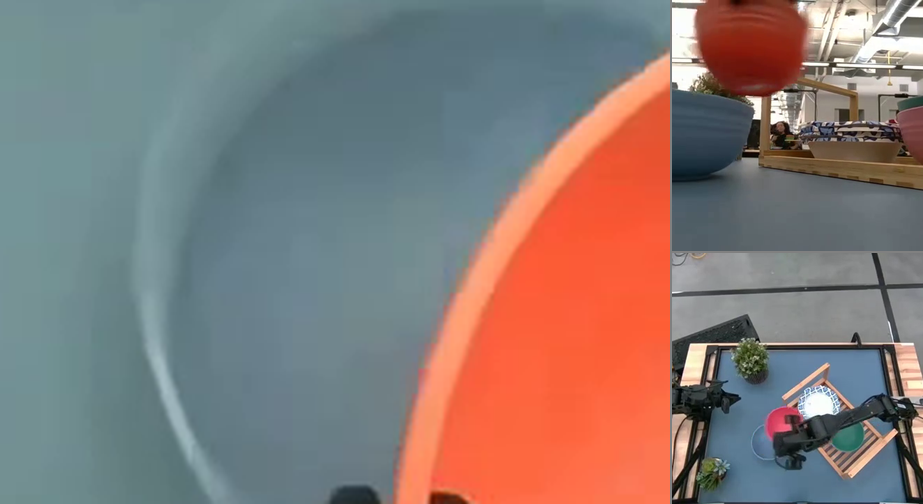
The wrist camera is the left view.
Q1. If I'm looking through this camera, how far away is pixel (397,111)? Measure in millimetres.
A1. Approximately 314 mm.

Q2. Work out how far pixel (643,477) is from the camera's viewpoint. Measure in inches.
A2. Roughly 5 in.

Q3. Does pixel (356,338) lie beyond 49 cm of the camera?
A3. nope

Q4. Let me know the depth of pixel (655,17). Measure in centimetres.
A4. 33 cm or so.

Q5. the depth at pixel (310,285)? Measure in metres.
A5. Somewhere near 0.29 m.

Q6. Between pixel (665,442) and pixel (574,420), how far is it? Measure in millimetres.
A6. I'd say 15 mm.

